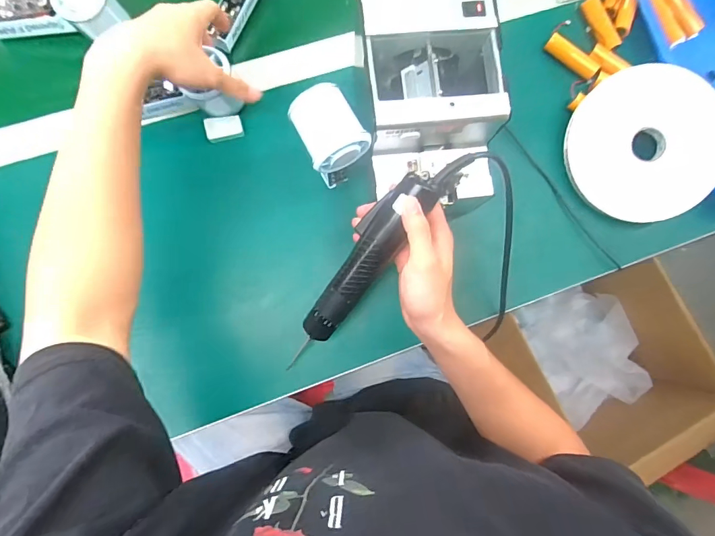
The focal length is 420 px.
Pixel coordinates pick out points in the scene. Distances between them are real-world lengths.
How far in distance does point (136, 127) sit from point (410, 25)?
0.831 feet

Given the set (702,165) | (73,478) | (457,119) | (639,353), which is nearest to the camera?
(73,478)

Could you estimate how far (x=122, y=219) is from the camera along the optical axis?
1.187ft

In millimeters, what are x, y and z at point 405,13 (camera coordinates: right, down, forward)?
(44, -227, 369)

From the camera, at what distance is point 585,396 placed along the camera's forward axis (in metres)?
1.078

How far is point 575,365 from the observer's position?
112.5 cm

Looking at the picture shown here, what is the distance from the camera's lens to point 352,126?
374 mm

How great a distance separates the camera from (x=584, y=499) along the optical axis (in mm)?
298

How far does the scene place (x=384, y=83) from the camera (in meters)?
0.433

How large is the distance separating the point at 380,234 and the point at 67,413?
26.3 centimetres

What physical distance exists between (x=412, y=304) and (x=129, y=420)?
0.227 metres

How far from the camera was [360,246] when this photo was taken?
40.1cm

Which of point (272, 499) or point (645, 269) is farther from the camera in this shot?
point (645, 269)

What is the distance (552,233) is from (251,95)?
15.28 inches

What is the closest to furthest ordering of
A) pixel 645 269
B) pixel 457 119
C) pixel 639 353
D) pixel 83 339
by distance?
pixel 83 339 → pixel 457 119 → pixel 645 269 → pixel 639 353

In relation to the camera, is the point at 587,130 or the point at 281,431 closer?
the point at 587,130

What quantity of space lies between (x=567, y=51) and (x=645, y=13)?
11.8 centimetres

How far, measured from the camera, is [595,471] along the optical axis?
0.348m

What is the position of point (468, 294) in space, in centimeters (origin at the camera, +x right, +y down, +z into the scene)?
(14.2, 3.3, 51.7)

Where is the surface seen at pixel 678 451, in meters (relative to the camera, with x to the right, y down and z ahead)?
(0.886, 0.504, 1.092)

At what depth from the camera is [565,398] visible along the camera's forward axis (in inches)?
43.93

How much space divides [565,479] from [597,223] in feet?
1.025

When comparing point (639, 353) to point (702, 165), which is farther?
point (639, 353)
